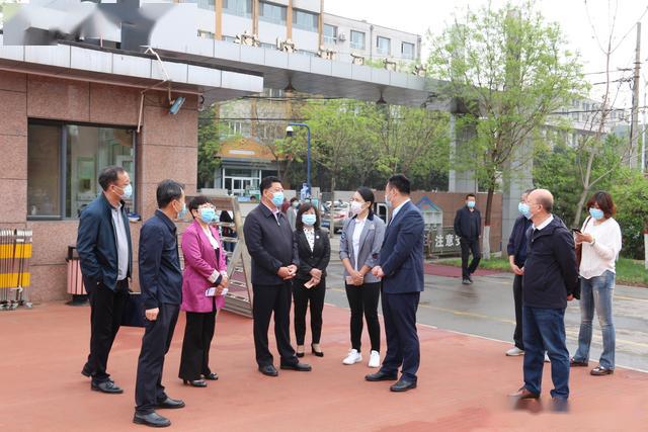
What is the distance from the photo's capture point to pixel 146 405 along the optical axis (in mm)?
5414

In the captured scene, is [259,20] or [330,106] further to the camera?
[259,20]

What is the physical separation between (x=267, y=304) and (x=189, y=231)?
46.9 inches

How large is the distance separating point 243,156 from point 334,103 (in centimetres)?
1850

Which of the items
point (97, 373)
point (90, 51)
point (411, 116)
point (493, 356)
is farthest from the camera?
point (411, 116)

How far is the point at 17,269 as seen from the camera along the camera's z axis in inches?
401

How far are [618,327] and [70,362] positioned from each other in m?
7.85

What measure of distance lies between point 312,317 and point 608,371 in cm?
328

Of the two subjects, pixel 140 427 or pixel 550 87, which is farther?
pixel 550 87

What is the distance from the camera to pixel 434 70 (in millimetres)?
19891

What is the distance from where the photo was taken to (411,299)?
6.79m

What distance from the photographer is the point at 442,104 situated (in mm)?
20281

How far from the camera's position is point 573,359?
7.83 m

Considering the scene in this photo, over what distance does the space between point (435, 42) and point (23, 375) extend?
635 inches

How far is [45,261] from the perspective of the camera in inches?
423

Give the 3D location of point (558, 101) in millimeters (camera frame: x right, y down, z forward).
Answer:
(6491, -3168, 19125)

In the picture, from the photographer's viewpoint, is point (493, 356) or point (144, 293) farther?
point (493, 356)

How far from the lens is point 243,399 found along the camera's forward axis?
6.21 m

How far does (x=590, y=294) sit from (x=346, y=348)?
9.54 ft

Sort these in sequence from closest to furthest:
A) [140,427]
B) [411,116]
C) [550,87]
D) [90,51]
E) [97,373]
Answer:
[140,427]
[97,373]
[90,51]
[550,87]
[411,116]

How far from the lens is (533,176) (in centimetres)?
2128

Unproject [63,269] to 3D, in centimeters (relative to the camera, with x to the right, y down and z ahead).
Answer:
(-414, 85, 1096)

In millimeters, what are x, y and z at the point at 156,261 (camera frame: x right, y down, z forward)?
(-1326, 361, 5465)
